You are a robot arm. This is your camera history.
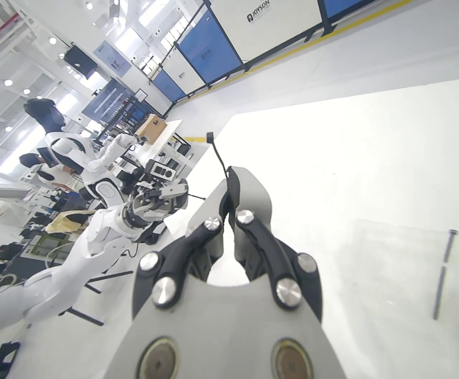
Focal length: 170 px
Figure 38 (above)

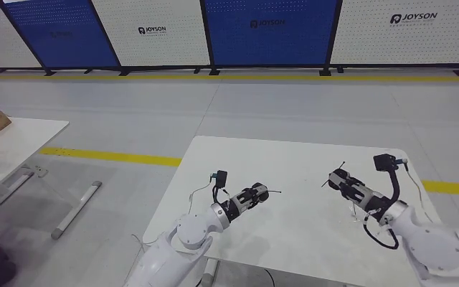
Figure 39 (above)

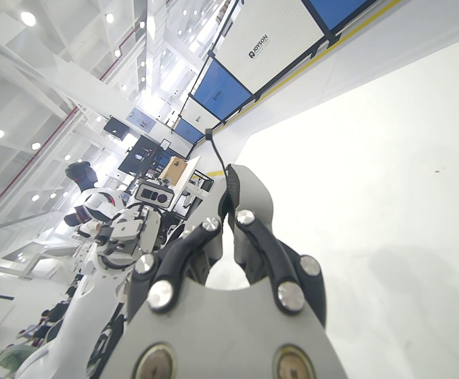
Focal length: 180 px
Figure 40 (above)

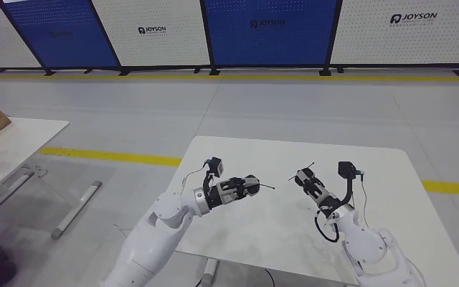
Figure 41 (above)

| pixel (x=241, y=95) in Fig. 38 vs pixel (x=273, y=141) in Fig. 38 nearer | Pixel (x=273, y=141) in Fig. 38. |
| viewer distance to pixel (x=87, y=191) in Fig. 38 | 1.52 meters. |
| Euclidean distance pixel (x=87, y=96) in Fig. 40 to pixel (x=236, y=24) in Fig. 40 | 4.37 meters. |
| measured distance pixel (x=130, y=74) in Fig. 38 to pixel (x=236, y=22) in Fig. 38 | 3.39 meters. |
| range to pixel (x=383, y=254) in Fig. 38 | 0.23 meters. |
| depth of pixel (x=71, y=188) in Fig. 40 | 5.50 meters. |
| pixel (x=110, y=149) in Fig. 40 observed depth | 5.39 meters. |
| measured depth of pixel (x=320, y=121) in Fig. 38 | 0.43 meters. |
